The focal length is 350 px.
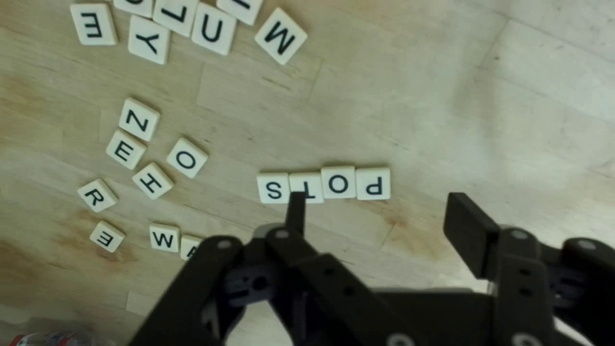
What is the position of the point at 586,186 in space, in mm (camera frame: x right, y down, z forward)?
(143, 6, 183)

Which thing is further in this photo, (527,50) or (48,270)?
(48,270)

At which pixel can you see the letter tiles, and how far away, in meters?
(338, 183), 0.198 meters

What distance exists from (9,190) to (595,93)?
0.342m

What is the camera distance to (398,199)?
20.1 cm

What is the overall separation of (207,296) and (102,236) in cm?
18.8

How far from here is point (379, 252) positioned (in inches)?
8.68

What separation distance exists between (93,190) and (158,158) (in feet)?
0.168

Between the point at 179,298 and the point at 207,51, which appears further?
the point at 207,51

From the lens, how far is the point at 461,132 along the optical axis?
0.587 ft

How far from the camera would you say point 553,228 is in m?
0.196

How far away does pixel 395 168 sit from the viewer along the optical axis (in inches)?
7.59

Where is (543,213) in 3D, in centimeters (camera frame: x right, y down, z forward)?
(12.8, 2.1, 19.3)

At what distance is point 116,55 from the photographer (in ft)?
0.601

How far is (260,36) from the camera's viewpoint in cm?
16.5

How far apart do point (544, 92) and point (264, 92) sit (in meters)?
0.134

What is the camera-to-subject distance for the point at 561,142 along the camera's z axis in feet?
0.571

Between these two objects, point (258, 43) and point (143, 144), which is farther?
point (143, 144)
